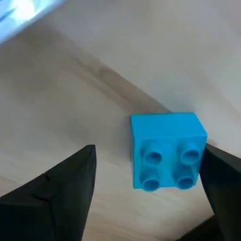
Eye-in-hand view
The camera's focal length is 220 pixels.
depth at the small blue plastic brick near <166, 150> ... 10.0 centimetres.
depth at the surface at <8, 166> ... 13.6 centimetres.
distance camera to the surface at <113, 161> ... 13.7 centimetres.
range to the surface at <145, 155> ... 9.6 centimetres.
the surface at <53, 67> z distance from camera ... 10.4 centimetres.
farther from lens, the surface at <59, 224> or the surface at <210, 178> ... The surface at <210, 178>.
the small blue plastic brick near <166, 150> → the surface at <113, 161> length ... 4.7 centimetres.
